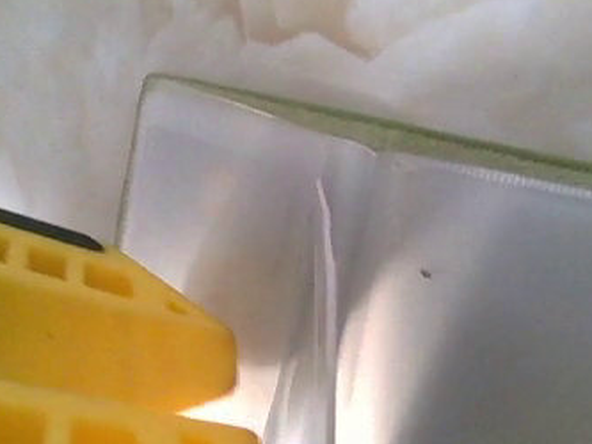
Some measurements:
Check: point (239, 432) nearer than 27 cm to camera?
yep
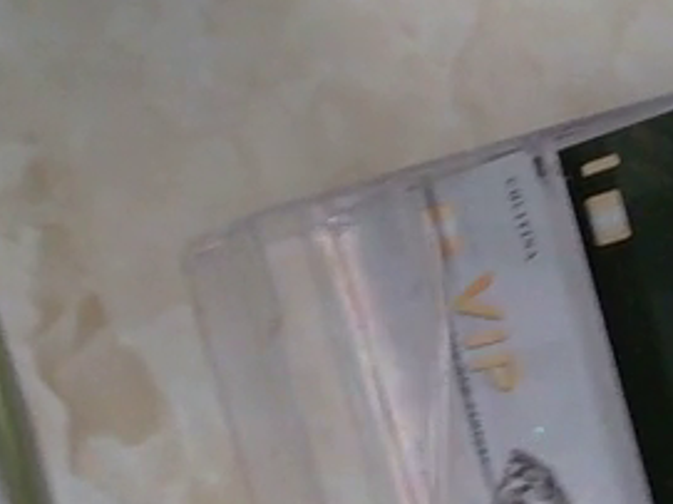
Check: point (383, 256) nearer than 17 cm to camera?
nope
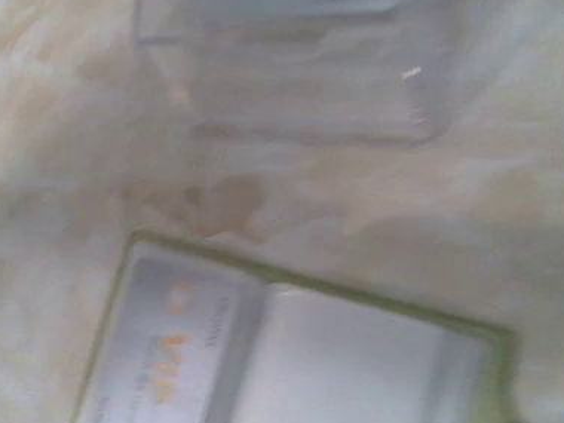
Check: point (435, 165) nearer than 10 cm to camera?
nope
